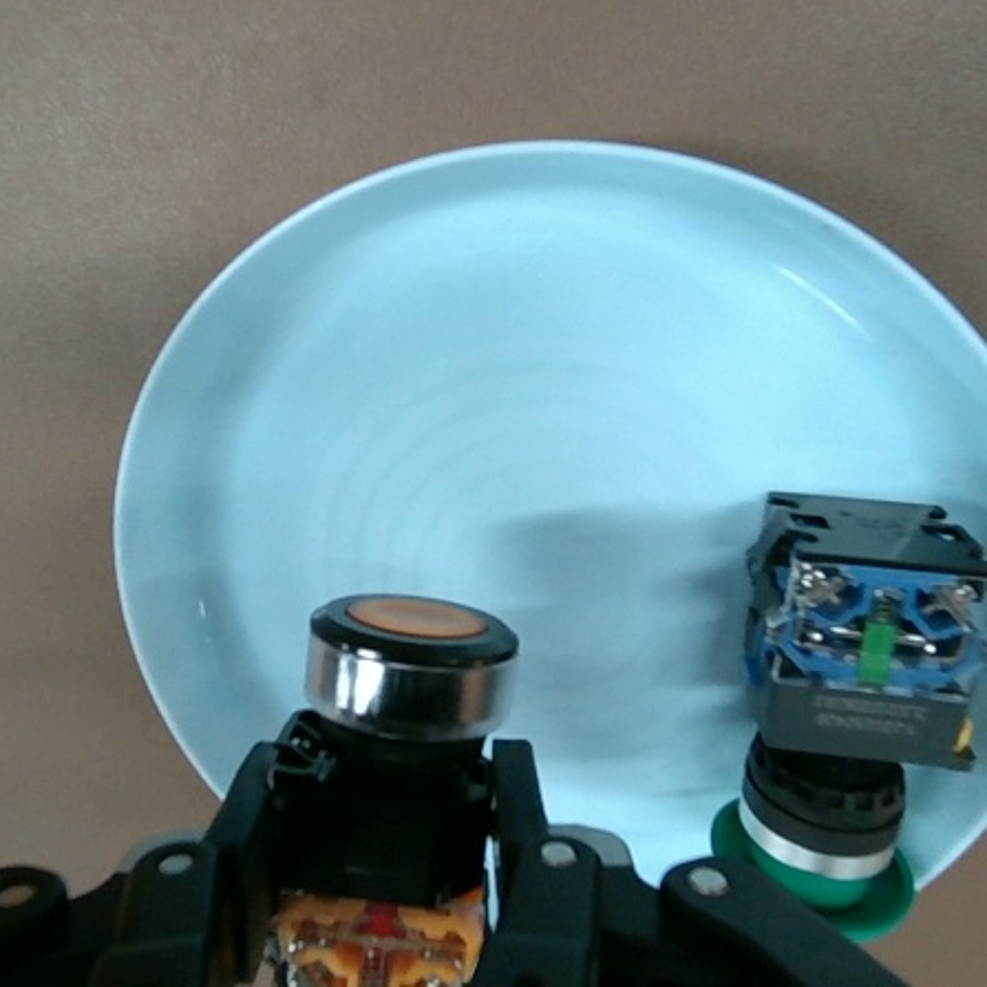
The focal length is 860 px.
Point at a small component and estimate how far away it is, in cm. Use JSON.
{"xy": [864, 643], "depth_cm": 14.4}
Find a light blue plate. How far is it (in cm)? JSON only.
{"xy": [515, 380], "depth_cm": 16.7}
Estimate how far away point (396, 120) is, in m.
0.16
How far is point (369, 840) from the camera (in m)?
0.14
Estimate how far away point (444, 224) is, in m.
0.16
